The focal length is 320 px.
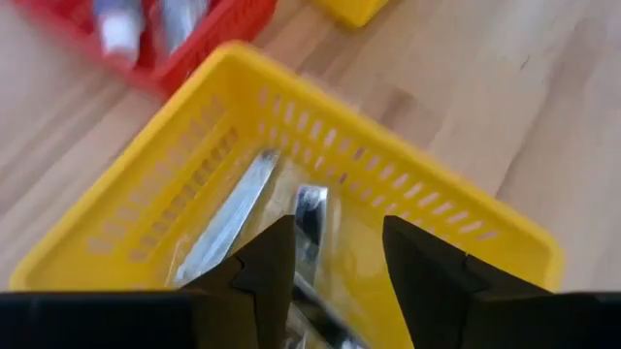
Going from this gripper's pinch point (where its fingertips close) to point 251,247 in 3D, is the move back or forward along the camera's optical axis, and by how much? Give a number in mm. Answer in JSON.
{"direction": "back", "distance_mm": 29}

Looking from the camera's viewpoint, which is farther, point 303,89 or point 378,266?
point 378,266

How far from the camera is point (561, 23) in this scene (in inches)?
8.91

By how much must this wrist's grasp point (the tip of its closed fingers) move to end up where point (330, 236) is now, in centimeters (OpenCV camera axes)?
(-0.2, 1.0, 4.7)

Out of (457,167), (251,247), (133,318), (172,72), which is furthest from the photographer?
(457,167)

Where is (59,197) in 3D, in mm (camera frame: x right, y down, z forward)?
(-128, 10, 157)

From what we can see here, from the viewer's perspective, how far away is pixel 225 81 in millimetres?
132

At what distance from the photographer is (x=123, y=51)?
163mm

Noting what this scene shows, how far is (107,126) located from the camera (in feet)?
0.558

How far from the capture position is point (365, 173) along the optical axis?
142 mm

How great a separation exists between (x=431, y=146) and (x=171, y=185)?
14.3 centimetres

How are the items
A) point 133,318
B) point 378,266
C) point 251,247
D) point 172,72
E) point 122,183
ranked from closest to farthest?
1. point 133,318
2. point 251,247
3. point 122,183
4. point 172,72
5. point 378,266

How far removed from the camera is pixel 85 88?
0.175 m

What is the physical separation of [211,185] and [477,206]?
0.400ft

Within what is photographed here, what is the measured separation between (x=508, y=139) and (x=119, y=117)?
0.755ft

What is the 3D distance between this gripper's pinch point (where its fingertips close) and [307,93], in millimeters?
55

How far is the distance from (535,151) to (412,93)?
0.276 ft

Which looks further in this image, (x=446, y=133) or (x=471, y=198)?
(x=446, y=133)

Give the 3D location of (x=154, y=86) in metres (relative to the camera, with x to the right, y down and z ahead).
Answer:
(-0.073, -0.042, 0.143)

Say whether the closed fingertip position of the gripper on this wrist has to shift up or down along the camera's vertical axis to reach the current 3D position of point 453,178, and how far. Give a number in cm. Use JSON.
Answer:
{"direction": "up", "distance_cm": 1.9}

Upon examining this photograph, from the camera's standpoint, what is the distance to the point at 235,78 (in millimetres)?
133

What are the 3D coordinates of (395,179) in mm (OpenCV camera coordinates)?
(35, 1, 134)

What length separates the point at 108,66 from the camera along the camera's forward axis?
18.0 centimetres

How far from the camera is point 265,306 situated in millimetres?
67

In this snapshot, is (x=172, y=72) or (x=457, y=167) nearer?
(x=172, y=72)

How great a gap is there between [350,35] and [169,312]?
0.673ft

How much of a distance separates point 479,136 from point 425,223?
0.084 metres
